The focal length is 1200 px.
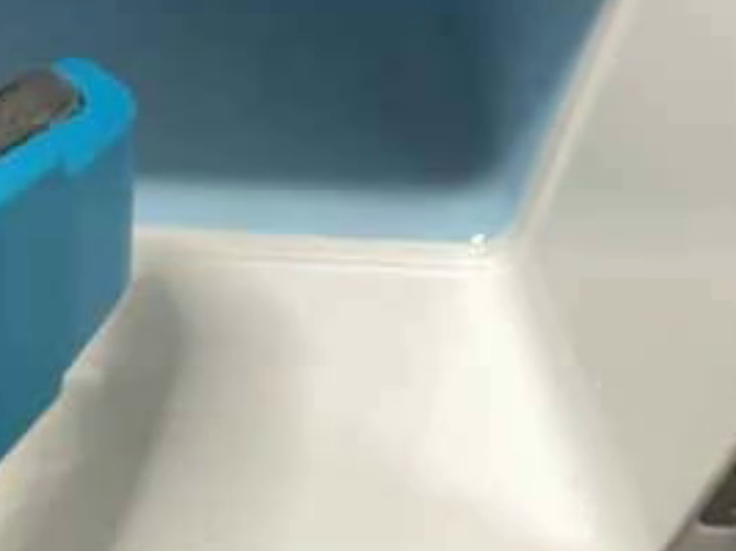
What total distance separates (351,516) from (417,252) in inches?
2.70

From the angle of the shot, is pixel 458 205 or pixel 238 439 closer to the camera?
pixel 238 439

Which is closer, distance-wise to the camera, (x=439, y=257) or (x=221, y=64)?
(x=439, y=257)

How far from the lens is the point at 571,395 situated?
0.741ft

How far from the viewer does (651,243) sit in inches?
8.17

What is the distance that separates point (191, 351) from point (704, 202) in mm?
93

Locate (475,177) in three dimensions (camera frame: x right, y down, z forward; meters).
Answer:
(0.023, -0.022, 0.267)

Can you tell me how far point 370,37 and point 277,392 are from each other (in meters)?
0.118

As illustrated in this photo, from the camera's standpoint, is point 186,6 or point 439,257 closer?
point 439,257

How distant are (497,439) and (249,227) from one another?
68 millimetres

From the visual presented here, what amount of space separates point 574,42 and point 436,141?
0.051m

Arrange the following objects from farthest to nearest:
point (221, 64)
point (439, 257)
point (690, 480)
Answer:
point (221, 64)
point (439, 257)
point (690, 480)

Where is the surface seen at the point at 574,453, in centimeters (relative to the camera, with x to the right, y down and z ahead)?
(3.7, 3.2, 21.9)

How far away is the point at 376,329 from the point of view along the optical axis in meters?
0.235

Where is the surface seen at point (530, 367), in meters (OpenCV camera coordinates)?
(0.031, 0.018, 0.234)

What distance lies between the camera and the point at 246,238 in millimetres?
245

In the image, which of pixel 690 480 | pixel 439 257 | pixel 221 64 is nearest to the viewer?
pixel 690 480

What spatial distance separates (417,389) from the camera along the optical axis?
0.226 metres

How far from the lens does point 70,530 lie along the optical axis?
0.620 feet

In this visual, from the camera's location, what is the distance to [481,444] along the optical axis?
22.0cm

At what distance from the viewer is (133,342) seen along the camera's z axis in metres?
0.219

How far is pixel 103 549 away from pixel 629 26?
0.417 feet

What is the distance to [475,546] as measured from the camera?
0.204 metres
